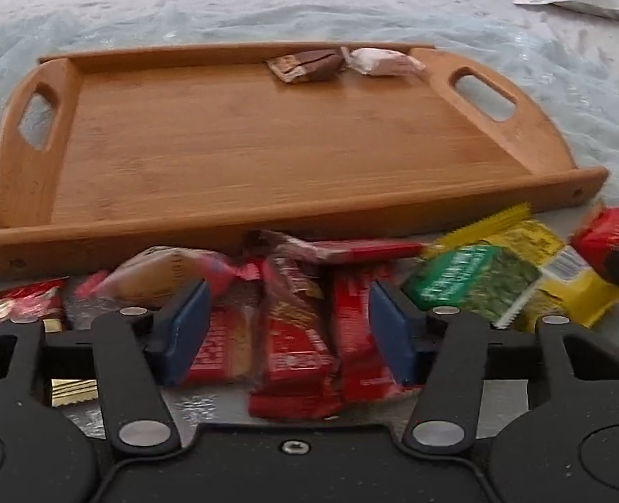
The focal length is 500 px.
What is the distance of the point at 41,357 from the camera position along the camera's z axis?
0.084 m

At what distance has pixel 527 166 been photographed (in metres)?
0.318

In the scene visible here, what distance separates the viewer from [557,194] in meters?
0.281

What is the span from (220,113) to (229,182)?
0.087 meters

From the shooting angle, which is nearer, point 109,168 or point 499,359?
point 499,359

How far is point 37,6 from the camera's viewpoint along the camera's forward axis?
598mm

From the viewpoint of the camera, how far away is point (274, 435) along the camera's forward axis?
0.066 metres

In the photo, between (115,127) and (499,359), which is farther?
(115,127)

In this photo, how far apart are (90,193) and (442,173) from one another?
0.211 meters

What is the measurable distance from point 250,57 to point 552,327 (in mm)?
385

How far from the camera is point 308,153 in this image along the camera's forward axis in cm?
30.8

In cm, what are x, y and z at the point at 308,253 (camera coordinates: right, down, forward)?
(-0.1, 0.1, 20.4)

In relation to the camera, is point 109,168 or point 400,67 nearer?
point 109,168

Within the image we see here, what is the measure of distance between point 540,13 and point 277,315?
0.951 meters

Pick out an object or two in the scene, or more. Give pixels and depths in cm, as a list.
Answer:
- wooden tray (191, 228): 21.5 cm

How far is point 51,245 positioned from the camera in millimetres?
199

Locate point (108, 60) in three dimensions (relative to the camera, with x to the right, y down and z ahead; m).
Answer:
(-0.172, -0.157, 0.379)

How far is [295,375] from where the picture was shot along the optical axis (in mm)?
168
